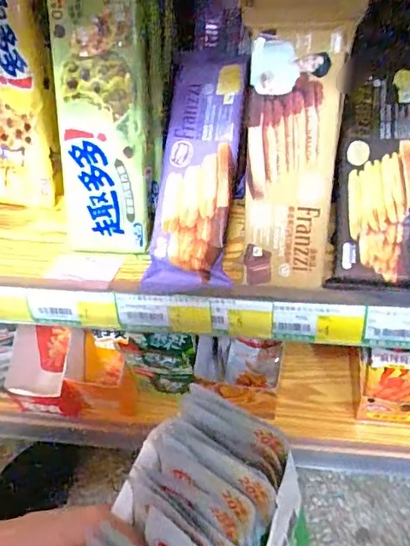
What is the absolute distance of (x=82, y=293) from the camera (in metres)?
0.42

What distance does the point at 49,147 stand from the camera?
0.45 meters

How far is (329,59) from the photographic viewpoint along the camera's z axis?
0.34m

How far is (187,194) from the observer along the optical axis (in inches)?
16.37

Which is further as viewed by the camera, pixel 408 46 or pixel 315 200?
pixel 408 46

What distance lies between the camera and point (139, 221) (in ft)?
1.37

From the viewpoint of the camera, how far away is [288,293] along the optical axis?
39.1 centimetres

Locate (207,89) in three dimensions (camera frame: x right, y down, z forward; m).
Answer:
(0.002, -0.152, 0.428)

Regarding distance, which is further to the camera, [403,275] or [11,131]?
[11,131]

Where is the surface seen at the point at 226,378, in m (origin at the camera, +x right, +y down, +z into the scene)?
(0.027, 0.134, 0.644)

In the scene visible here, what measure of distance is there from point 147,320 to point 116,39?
0.702 feet

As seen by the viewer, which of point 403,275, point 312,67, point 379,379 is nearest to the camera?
point 312,67

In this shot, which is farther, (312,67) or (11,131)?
(11,131)

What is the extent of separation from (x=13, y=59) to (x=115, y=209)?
5.89 inches

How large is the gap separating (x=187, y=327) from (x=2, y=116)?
242mm

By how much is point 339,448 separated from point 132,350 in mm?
271

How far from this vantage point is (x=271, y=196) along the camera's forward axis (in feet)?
1.22

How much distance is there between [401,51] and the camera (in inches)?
15.94

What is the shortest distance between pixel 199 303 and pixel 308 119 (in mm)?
160

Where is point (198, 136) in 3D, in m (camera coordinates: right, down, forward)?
(-0.006, -0.112, 0.423)

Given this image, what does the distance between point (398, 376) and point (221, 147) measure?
346 millimetres

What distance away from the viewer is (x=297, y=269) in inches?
15.08

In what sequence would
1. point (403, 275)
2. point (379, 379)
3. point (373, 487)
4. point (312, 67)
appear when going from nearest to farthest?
point (312, 67)
point (403, 275)
point (379, 379)
point (373, 487)
